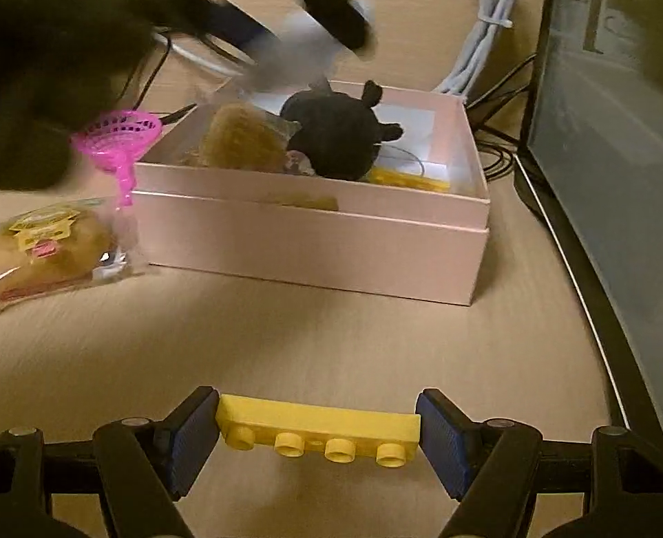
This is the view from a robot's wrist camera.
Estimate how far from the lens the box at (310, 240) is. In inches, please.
Around 11.0in.
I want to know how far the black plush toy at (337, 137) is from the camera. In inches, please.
Maybe 14.7in.
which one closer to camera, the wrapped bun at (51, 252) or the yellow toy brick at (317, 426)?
That would be the yellow toy brick.
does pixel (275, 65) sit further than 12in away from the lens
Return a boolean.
False
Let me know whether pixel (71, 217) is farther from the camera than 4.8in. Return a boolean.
True
